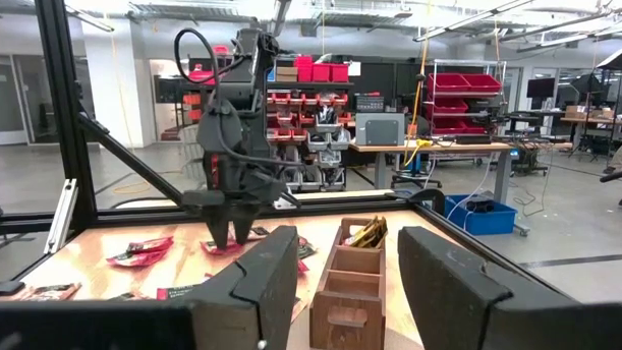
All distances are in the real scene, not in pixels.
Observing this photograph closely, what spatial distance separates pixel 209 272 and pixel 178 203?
238mm

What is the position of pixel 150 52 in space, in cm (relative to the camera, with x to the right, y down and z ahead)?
(-238.2, -181.7, 489.0)

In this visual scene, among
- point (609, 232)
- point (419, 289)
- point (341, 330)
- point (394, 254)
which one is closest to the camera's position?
point (419, 289)

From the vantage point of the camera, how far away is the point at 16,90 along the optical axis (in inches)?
183.65

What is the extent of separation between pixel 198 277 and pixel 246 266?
0.476 metres

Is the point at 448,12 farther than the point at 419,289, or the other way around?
the point at 448,12

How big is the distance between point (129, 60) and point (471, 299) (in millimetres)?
5567

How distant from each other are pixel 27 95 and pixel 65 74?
18.242ft

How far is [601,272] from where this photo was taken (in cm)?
220.4

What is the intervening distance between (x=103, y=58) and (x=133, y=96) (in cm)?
61.1

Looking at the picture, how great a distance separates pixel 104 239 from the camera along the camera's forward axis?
0.627 metres

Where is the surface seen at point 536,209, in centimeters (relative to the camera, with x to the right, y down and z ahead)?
(240.9, 36.4, 344.9)

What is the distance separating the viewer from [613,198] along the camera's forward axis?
377.9 cm

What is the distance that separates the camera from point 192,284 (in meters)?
0.479

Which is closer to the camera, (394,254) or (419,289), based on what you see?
(419,289)

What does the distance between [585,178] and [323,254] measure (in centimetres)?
552.9

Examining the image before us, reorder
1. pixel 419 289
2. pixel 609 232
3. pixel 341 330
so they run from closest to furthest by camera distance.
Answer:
pixel 419 289
pixel 341 330
pixel 609 232

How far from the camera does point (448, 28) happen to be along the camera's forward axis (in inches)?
186.50

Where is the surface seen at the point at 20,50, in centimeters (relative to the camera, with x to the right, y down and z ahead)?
(-395.2, -169.9, 450.9)

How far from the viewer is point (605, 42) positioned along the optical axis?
495.2 cm

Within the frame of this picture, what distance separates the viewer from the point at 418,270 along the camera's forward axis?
8.6cm

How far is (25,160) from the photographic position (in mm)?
4576
